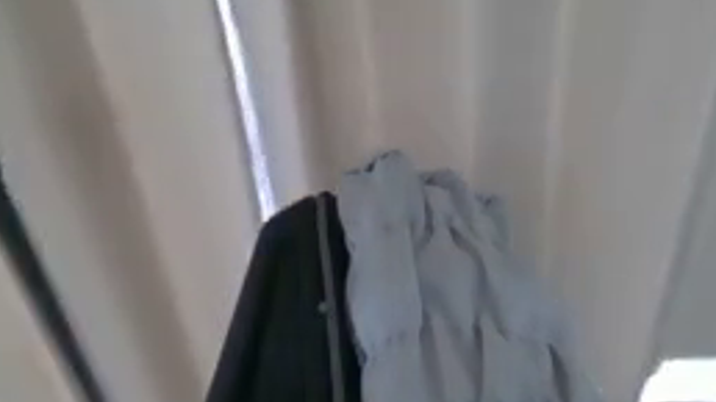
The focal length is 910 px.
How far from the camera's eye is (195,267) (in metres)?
0.950

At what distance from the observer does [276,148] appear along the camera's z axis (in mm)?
788

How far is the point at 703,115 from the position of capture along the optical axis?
818 mm

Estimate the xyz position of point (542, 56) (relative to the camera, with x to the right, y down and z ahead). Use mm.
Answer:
(153, -121, 798)

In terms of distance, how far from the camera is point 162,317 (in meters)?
1.025

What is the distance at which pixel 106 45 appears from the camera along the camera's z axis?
0.760 metres

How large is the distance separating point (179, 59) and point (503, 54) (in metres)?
0.266

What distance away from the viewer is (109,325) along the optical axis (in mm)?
983

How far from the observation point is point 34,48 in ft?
2.407

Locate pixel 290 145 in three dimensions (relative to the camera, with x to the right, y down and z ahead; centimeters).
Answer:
(-6.0, -4.7, 78.3)

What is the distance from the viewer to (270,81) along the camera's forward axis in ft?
2.385

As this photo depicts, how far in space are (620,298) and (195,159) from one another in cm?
49.7

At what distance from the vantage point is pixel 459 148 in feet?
2.718

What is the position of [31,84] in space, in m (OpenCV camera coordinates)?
(-0.274, -0.098, 0.750)
